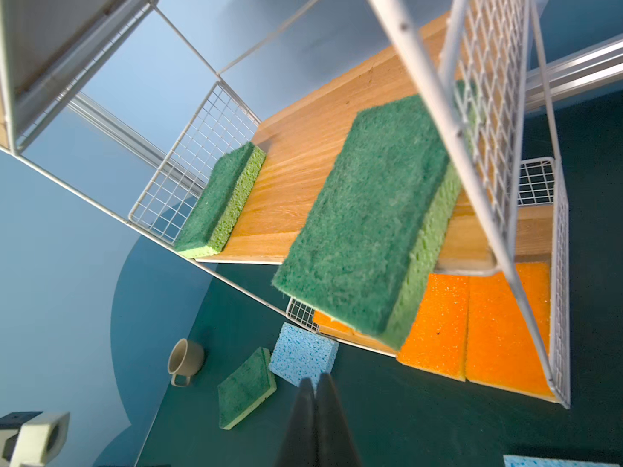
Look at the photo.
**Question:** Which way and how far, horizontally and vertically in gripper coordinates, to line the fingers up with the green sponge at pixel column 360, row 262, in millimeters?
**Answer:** right 21mm; up 24mm

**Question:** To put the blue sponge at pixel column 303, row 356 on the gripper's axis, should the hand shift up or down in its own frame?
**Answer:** down

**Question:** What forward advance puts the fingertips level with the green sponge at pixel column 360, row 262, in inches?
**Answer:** 1.6in

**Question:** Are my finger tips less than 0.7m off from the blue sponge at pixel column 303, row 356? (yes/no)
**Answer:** yes

